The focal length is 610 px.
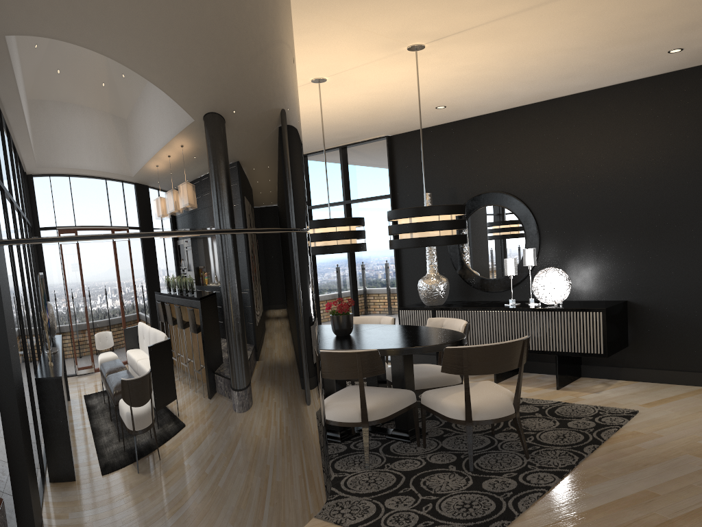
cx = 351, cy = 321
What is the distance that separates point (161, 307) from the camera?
3.15ft

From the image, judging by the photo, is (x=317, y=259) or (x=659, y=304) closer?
(x=659, y=304)

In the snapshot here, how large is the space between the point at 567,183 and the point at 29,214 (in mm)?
5765

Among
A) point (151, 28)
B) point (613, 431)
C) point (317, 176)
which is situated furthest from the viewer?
point (317, 176)

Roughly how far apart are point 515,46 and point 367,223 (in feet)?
11.7

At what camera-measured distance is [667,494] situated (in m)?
3.27

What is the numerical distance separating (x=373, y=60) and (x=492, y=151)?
2487 mm

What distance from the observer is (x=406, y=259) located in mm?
7251

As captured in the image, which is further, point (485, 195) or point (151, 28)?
point (485, 195)

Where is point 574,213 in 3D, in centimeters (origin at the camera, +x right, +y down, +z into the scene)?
(217, -105, 588)

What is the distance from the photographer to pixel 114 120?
2.96 feet

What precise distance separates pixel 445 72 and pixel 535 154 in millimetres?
1787

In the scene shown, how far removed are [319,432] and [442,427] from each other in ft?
11.6

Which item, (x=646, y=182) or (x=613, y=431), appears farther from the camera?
(x=646, y=182)

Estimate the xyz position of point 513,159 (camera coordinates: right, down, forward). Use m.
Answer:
(1.66, -1.66, 6.21)

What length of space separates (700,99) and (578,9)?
7.13 ft

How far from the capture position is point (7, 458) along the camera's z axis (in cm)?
87

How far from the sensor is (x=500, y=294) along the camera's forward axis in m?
6.52

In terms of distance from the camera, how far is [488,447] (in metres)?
4.17

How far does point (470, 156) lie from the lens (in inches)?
257

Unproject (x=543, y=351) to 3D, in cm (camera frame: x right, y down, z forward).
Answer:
(180, 28, 565)

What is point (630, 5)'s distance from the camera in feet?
11.7

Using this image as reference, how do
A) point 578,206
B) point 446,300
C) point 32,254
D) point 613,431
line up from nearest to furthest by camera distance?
point 32,254 < point 613,431 < point 578,206 < point 446,300
